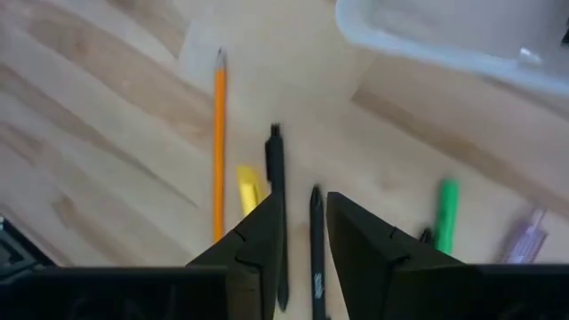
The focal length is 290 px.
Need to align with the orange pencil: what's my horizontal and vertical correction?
In the plane normal to the approach direction, the tool must move to align with the orange pencil by 0.055 m to the left and 0.027 m up.
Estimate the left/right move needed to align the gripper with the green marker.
The left-right offset of the green marker with respect to the end effector is 0.087 m to the right.
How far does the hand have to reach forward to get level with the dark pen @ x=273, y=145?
The approach-axis offset between the TCP and the dark pen @ x=273, y=145 is 0.092 m.
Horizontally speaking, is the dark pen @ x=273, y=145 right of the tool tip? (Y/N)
N
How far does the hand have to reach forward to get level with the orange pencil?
The along-axis distance from the fingertips to the orange pencil works out to 0.115 m.
